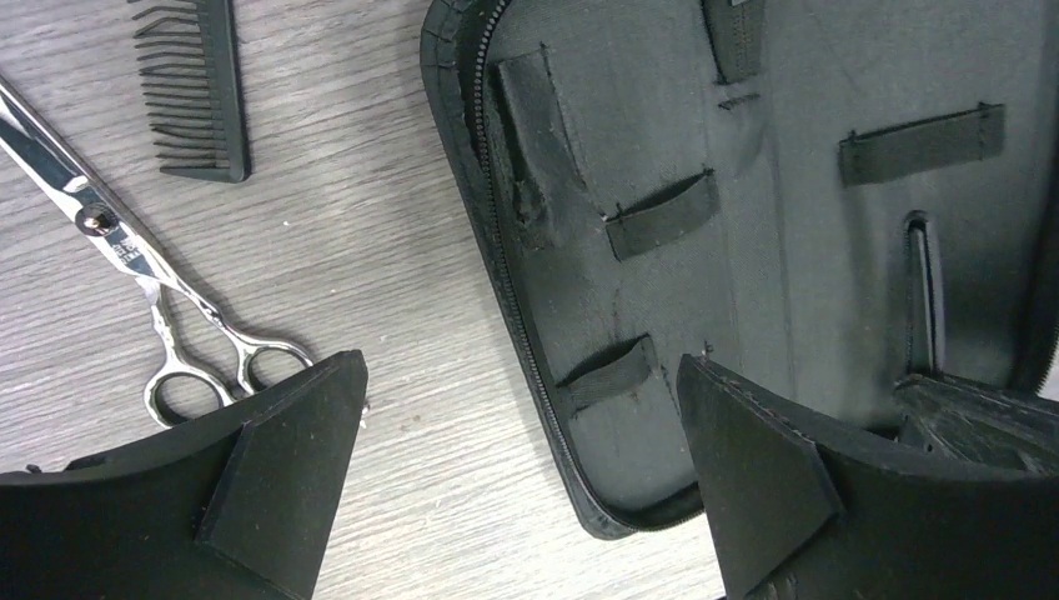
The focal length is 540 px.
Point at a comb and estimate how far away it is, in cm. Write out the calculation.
Location: (185, 36)
Endpoints: (143, 97), (239, 85)
Apparent size = √((239 − 143)² + (97 − 85)²) = 97 px
Real size ≈ 2.6 cm
Distance from the camera = focal length × real size / apparent size = 540 × 2.6 / 97 = 14.5 cm
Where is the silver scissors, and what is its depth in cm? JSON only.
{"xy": [49, 161], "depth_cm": 14.6}
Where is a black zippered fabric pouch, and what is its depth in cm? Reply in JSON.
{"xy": [748, 165], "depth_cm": 18.2}
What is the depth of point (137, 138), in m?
0.150
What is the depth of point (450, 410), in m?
0.206
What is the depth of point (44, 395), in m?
0.172
